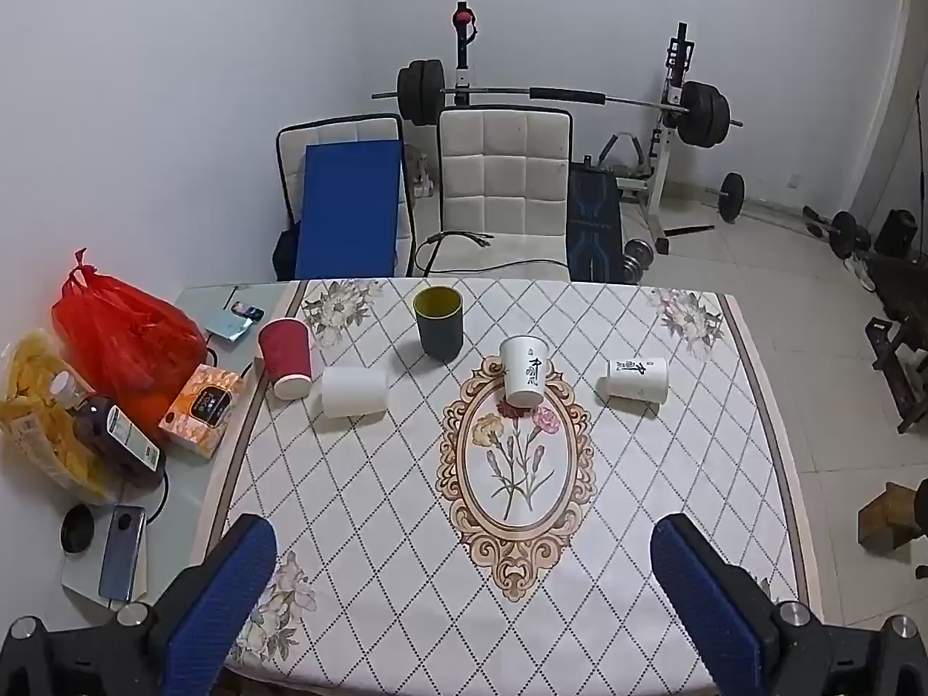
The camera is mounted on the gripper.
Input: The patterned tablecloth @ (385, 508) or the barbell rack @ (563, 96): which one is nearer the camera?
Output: The patterned tablecloth, I think.
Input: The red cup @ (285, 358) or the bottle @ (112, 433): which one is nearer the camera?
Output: The bottle, I think.
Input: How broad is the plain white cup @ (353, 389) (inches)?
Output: My estimate is 3.9 in.
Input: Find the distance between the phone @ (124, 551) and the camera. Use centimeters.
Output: Roughly 51.0 cm from the viewpoint.
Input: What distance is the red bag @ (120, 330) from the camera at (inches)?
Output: I'd estimate 21.9 in.
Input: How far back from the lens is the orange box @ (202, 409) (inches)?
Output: The depth is 23.9 in.
